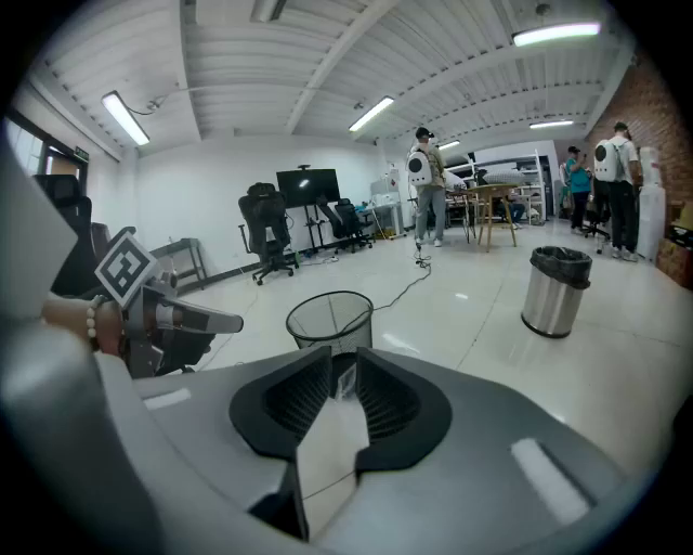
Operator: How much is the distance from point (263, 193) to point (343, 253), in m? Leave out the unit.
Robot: 1.64
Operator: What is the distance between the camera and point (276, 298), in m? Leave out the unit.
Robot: 1.30
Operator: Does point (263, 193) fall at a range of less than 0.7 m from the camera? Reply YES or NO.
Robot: NO
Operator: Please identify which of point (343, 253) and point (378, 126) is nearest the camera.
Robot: point (343, 253)
